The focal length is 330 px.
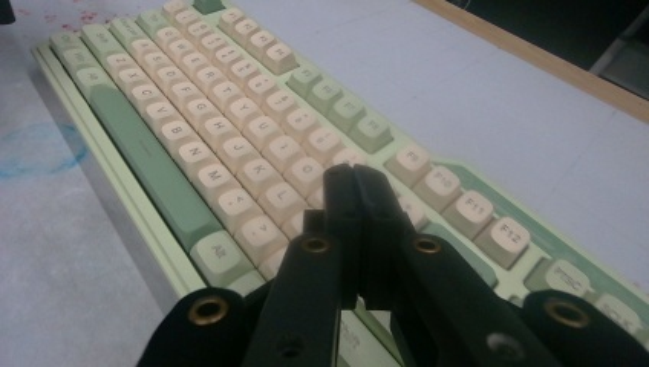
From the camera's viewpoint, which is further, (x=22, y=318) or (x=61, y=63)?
(x=61, y=63)

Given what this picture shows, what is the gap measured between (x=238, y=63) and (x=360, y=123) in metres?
0.089

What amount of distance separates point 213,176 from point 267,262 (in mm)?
51

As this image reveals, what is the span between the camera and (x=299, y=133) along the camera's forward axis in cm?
17.9

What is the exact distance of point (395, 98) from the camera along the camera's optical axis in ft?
0.873

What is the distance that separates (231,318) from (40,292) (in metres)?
0.140

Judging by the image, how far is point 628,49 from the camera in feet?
3.789

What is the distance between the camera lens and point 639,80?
3.827ft

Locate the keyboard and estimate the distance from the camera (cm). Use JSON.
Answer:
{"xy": [190, 92], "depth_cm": 19.2}

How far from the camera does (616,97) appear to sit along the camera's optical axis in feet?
1.086

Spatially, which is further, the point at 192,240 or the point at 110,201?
the point at 110,201

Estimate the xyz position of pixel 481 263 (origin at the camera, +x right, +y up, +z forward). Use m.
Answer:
(0.064, -0.033, 0.135)

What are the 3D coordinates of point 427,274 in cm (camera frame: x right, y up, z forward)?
(2.0, -1.7, 6.4)

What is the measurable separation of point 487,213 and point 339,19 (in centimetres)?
26.9

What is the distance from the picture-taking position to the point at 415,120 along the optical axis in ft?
0.829

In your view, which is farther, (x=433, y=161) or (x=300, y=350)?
(x=433, y=161)

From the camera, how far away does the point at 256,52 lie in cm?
22.3

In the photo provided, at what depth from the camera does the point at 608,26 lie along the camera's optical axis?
118.1 cm
